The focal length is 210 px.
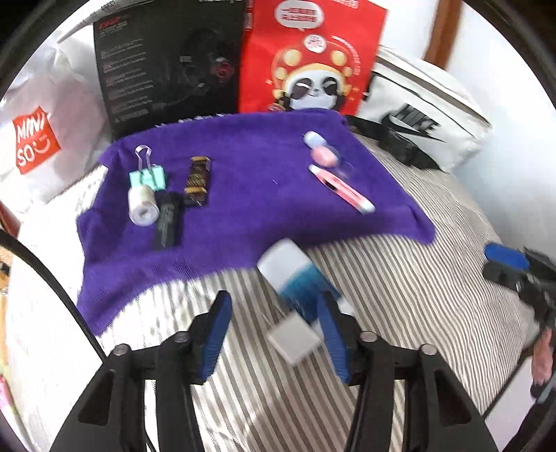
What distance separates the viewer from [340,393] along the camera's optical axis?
0.125 m

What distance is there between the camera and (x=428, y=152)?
324 millimetres

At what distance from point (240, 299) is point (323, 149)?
0.209 meters

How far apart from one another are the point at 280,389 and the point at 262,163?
9.28 inches

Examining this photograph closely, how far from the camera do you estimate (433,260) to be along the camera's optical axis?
203mm

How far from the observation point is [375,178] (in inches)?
9.43

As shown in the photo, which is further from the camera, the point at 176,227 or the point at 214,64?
the point at 214,64

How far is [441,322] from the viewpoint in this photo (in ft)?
0.525

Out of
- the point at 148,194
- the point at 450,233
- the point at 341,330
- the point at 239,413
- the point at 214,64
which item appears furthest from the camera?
the point at 450,233

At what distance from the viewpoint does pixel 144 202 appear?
16.7 centimetres

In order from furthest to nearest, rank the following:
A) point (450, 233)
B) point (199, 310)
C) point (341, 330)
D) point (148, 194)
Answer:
point (450, 233) → point (148, 194) → point (199, 310) → point (341, 330)

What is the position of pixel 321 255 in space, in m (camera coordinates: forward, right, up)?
(0.192, 0.043, -0.012)

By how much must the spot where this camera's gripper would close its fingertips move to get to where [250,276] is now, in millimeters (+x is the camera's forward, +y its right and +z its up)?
(42, -20, 6)

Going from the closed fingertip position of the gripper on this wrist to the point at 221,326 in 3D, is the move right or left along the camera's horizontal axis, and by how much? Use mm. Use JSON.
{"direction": "left", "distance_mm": 25}

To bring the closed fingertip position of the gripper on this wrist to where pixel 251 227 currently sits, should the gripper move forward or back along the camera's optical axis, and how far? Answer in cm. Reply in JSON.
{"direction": "forward", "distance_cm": 6.4}

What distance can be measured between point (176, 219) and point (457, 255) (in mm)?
347

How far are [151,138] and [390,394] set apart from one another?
0.328 meters

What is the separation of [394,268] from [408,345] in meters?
0.079

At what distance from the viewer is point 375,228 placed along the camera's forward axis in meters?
0.197

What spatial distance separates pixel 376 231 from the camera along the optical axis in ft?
0.663

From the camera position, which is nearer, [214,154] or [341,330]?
[341,330]

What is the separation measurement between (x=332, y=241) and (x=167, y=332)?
0.534 ft

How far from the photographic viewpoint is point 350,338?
0.075 metres

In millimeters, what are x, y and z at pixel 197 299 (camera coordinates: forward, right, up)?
(158, -61, -46)

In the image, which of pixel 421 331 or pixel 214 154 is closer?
pixel 421 331

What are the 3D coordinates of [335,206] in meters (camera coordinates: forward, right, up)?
(0.221, 0.066, 0.037)

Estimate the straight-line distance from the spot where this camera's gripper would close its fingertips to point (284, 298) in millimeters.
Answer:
19
